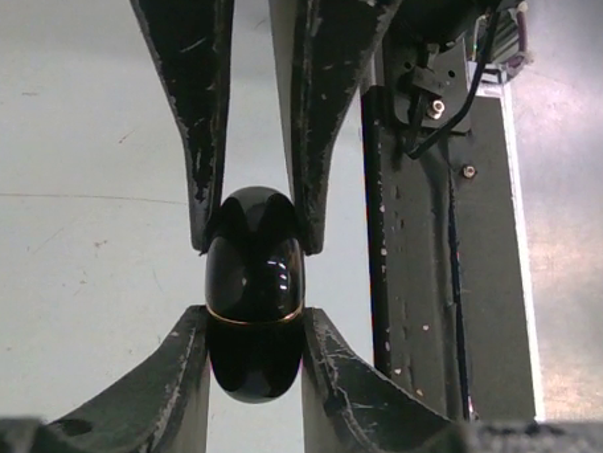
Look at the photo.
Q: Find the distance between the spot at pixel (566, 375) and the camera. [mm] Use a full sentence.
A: The z-distance from the camera to the spot at pixel (566, 375) is 441 millimeters.
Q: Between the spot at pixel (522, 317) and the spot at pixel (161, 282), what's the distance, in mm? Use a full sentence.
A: The vector from the spot at pixel (522, 317) to the spot at pixel (161, 282) has a length of 271 millimeters.
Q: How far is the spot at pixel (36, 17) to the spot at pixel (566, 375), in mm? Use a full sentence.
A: The spot at pixel (36, 17) and the spot at pixel (566, 375) are 457 millimeters apart.
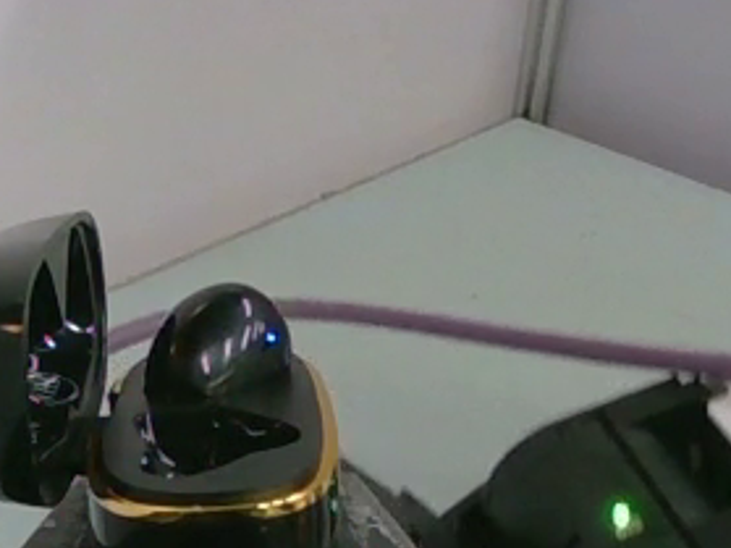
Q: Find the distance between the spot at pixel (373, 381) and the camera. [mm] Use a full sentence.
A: The z-distance from the camera to the spot at pixel (373, 381) is 743 millimeters.
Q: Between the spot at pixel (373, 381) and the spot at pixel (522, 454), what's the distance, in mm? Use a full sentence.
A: The vector from the spot at pixel (373, 381) to the spot at pixel (522, 454) has a length of 419 millimeters.
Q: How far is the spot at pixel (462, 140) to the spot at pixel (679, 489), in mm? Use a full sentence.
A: The spot at pixel (462, 140) and the spot at pixel (679, 489) are 825 millimeters apart.
